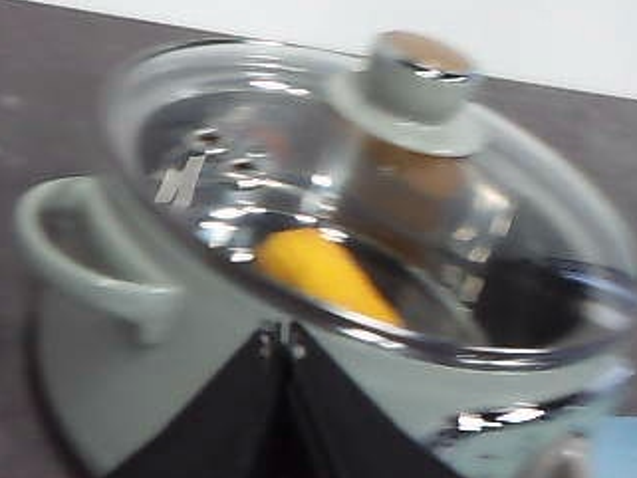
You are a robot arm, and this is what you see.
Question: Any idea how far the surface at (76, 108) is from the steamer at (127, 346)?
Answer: Approx. 0.36m

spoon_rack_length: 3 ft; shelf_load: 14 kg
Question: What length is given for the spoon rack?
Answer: 3 ft

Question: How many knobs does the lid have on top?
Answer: There is one knob on top of the lid.

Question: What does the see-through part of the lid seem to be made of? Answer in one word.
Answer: Glass

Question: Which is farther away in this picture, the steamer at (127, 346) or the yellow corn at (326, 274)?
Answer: The yellow corn

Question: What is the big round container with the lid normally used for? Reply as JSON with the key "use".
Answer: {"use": "cooking food"}

